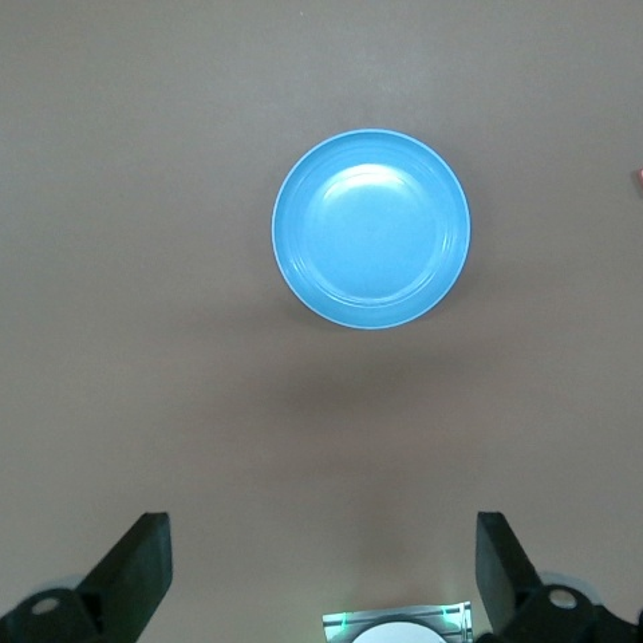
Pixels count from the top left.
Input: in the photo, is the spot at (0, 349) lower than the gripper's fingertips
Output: No
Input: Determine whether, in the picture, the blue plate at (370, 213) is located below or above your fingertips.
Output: Above
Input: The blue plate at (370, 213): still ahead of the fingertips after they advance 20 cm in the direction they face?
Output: Yes
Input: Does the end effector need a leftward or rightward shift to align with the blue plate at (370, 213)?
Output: right
